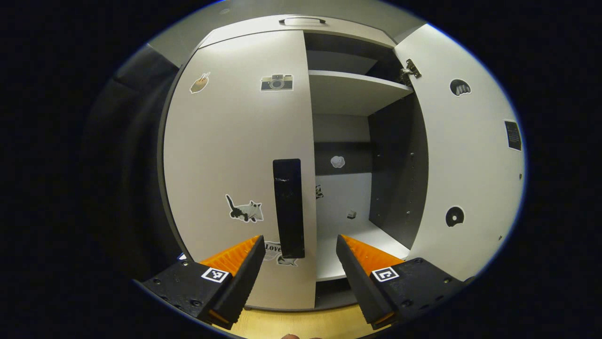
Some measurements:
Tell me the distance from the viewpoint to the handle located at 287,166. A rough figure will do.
From the lens, the handle located at 287,166 is about 15 cm away.

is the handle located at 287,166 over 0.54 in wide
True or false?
true

